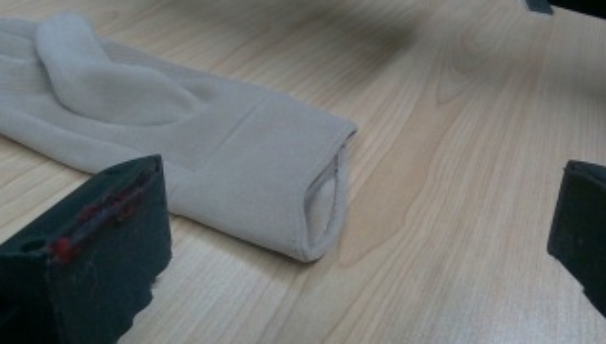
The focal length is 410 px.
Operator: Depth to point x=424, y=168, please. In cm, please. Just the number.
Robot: 19.0
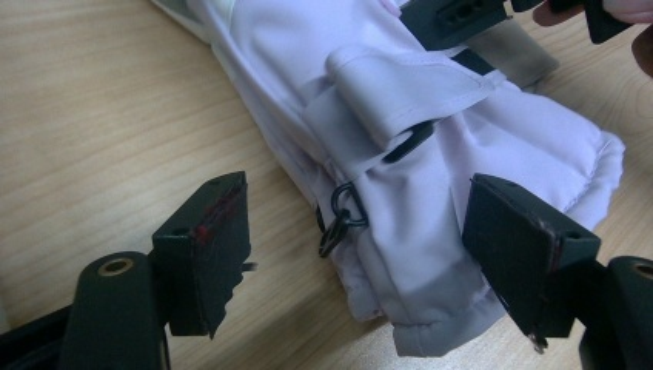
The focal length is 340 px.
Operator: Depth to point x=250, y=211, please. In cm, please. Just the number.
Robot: 13.6
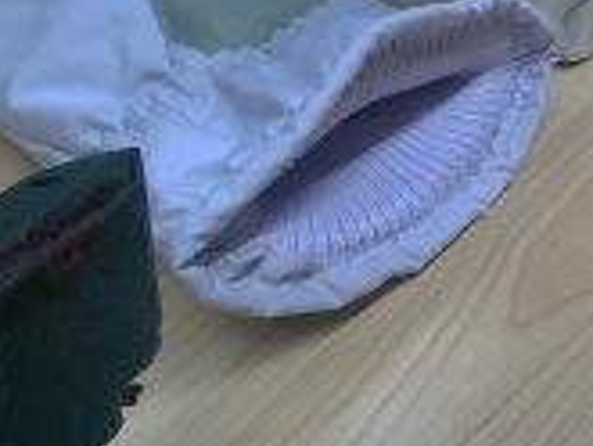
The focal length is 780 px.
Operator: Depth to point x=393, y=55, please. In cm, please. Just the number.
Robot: 16.3
